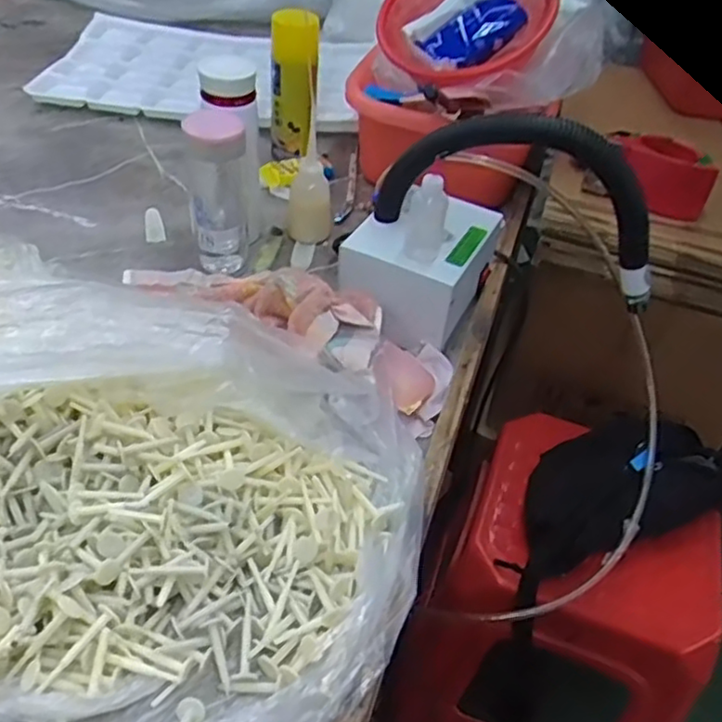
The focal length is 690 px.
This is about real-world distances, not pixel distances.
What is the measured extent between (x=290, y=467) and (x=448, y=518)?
506mm

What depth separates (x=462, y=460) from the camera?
3.494ft

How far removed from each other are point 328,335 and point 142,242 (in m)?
0.34

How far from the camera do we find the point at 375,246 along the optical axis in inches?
28.36

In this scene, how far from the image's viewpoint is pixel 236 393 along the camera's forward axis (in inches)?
23.33

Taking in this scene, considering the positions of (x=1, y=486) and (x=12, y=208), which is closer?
(x=1, y=486)

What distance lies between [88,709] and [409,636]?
0.48 m

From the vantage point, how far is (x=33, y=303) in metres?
0.55

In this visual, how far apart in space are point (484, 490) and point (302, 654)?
422mm

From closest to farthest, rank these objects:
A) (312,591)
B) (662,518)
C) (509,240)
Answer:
(312,591)
(662,518)
(509,240)

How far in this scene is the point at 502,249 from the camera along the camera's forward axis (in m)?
0.87

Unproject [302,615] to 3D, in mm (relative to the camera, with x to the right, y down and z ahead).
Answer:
(-43, 189, 516)

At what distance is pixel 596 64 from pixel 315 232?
432 mm

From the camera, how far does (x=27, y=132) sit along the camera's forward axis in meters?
1.04

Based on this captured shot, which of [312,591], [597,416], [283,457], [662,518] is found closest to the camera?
[312,591]

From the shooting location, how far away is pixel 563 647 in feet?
2.49

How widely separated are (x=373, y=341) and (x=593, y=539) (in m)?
0.34

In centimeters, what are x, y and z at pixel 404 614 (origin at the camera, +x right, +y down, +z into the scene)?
(3.1, 18.3, 49.9)

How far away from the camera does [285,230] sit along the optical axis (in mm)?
900

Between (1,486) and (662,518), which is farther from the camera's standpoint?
(662,518)

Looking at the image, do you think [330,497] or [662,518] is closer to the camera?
[330,497]

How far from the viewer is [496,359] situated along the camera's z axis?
105.4 centimetres

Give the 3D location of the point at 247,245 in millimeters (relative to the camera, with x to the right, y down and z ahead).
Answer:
(-136, -139, 833)
